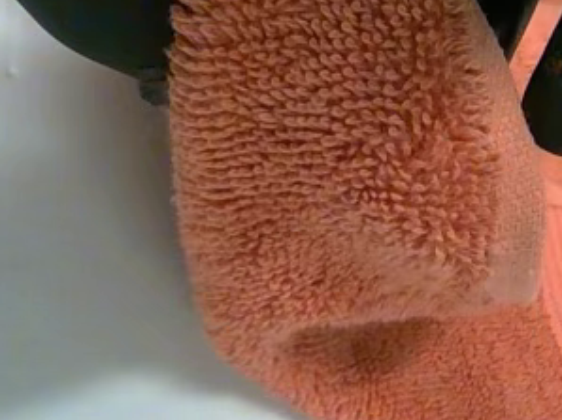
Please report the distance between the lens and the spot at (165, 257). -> The camera is 6.7 inches from the spot at (165, 257).
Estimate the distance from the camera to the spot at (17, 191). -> Around 6.2 inches.
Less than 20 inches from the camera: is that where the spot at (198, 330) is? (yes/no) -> yes
